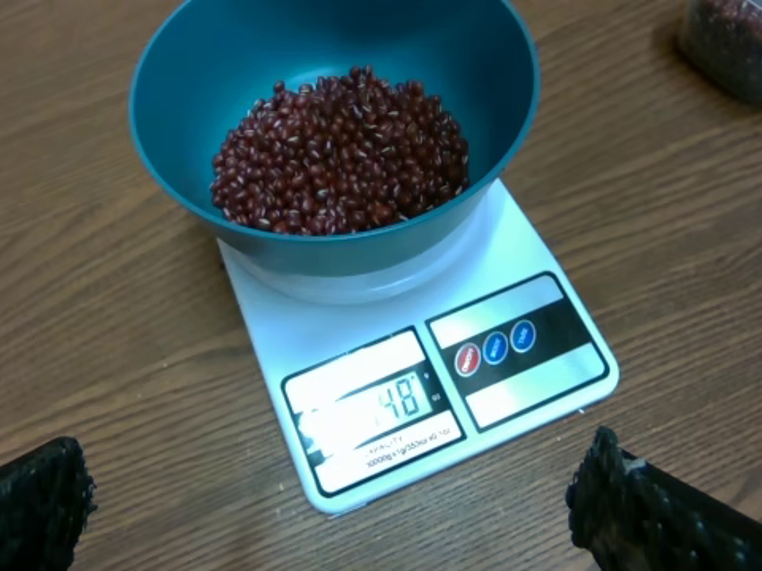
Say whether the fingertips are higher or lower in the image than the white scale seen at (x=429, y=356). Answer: Lower
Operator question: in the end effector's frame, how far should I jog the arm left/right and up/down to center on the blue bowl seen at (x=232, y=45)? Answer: 5.5 centimetres to the left, then 6.8 centimetres up
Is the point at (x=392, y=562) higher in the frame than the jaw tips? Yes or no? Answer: No
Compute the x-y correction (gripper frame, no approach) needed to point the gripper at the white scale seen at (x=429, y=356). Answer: 4.1 centimetres to the right, then 6.1 centimetres down
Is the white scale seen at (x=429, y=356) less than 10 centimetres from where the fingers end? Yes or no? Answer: No
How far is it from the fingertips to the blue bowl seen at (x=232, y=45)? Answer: Roughly 23.4 centimetres
